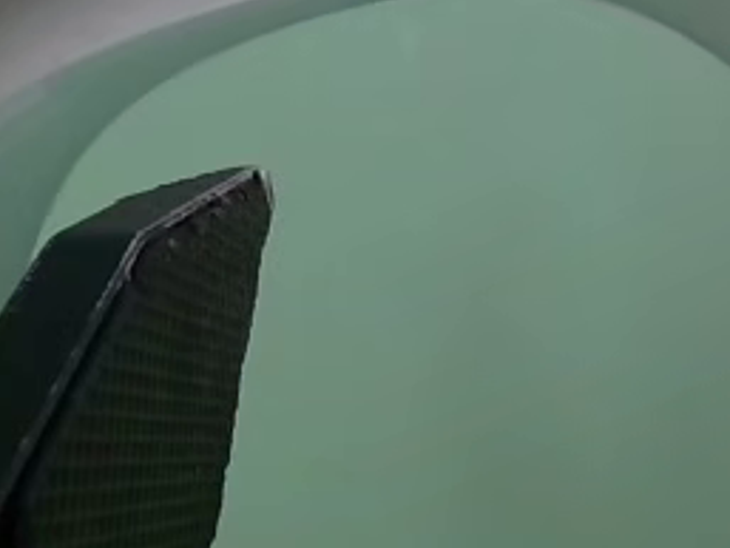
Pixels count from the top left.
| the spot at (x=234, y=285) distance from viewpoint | 97 mm. |
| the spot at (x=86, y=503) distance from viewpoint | 70 mm. |
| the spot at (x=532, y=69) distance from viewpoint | 265 mm. |
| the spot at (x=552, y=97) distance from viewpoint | 258 mm. |
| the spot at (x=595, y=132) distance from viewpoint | 249 mm. |
